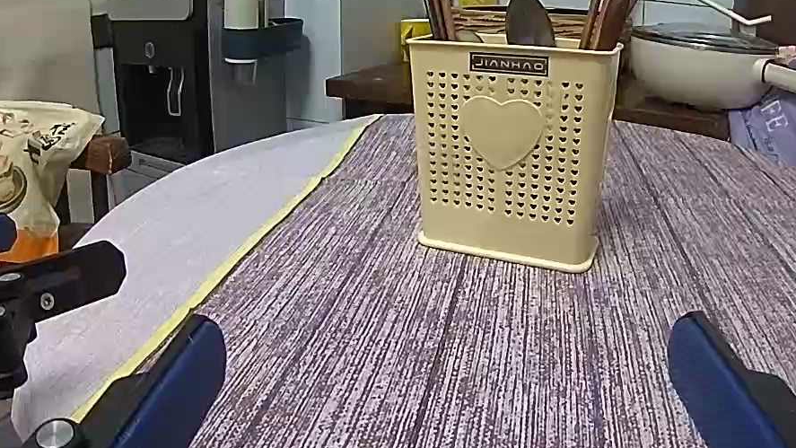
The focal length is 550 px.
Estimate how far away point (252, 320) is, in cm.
31.4
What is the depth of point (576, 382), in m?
0.266
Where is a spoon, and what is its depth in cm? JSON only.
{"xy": [526, 21], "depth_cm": 39.6}
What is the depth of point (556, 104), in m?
0.347
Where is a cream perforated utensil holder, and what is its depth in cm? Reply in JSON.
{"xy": [511, 126], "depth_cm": 36.3}
